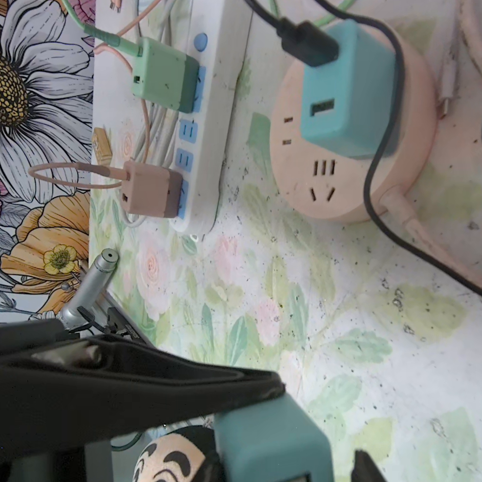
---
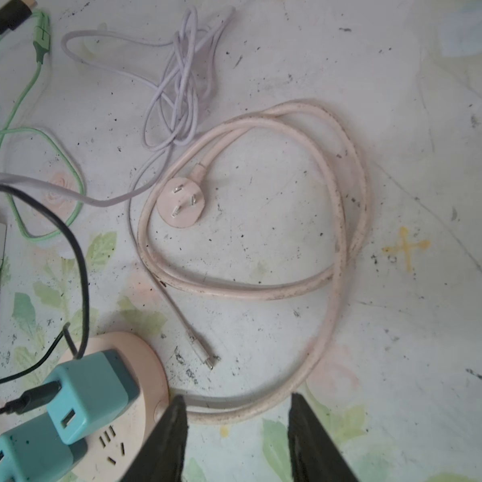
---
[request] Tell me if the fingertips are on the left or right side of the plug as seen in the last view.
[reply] right
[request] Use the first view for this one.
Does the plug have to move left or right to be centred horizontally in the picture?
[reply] left
